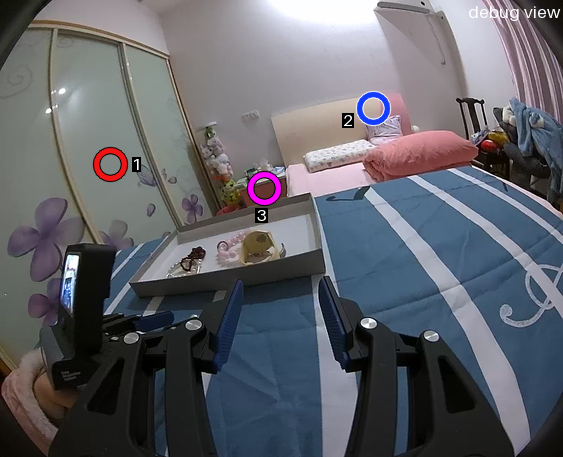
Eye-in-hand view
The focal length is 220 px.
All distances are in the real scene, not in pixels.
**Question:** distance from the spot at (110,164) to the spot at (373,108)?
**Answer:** Going straight from the spot at (110,164) to the spot at (373,108) covers 7.7 feet.

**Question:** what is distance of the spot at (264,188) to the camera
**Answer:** The z-distance from the camera to the spot at (264,188) is 6.7 feet.

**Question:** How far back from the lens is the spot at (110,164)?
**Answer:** Judging by eye, the spot at (110,164) is 3.3 feet from the camera.

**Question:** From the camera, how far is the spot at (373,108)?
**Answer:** The spot at (373,108) has a depth from the camera of 6.1 feet.

